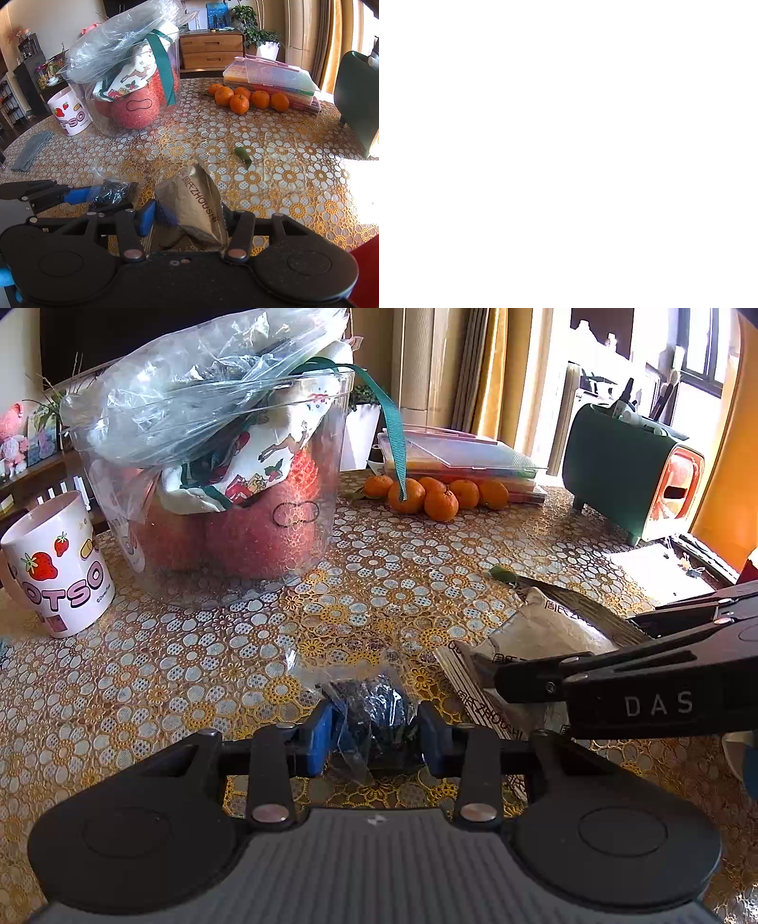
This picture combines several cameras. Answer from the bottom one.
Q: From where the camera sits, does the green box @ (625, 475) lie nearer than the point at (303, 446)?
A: no
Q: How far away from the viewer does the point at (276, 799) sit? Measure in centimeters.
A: 6.4cm
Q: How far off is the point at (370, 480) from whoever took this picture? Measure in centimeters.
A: 35.7cm
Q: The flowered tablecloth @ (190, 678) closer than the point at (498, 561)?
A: yes
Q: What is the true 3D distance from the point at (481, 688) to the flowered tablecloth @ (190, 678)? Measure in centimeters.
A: 16.4cm
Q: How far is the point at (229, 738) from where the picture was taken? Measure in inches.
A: 6.5in
